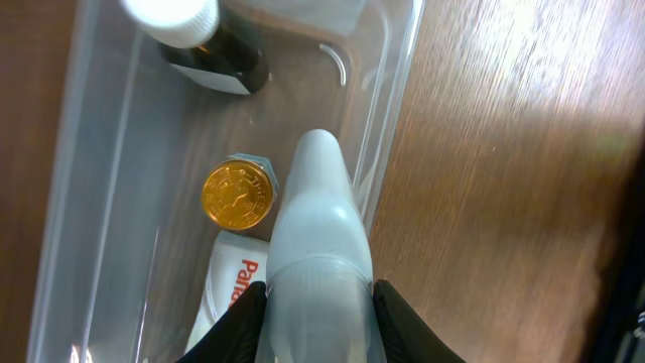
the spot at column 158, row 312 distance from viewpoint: 25.0 cm
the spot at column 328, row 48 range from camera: 23.2 cm
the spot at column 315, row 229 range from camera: 9.9 cm
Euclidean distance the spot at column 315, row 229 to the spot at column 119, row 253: 21.2 cm
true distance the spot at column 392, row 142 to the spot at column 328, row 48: 8.2 cm
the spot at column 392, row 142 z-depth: 24.4 cm
